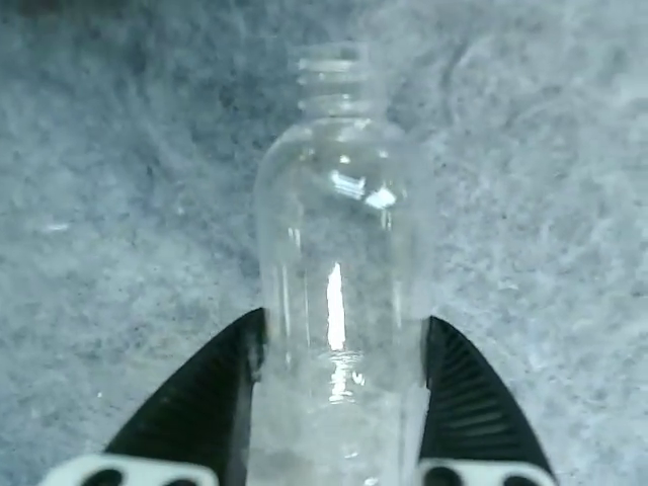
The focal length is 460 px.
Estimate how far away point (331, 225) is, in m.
0.117
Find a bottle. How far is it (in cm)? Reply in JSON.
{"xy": [342, 374], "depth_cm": 13.4}
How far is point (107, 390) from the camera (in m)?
0.152
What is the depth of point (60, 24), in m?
0.108
